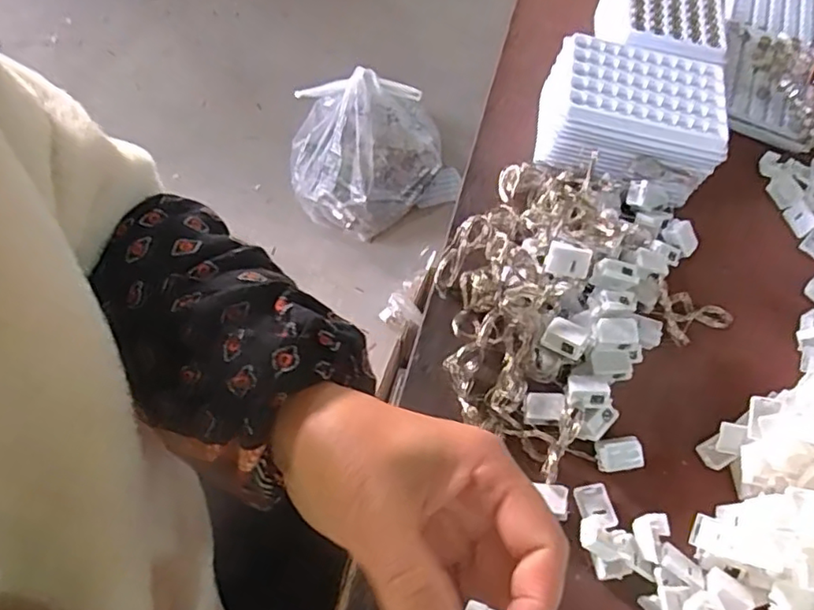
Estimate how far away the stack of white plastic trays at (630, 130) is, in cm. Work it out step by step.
Edge pixels: (540, 94), (728, 143)
Real span ≈ 15.4 cm
Apparent span = √((728 − 540)² + (143 − 94)²) = 194 px
Focal length ≈ 610 px
Distance from the camera = focal length × real span / apparent span = 610 × 15.4 / 194 = 48.4 cm
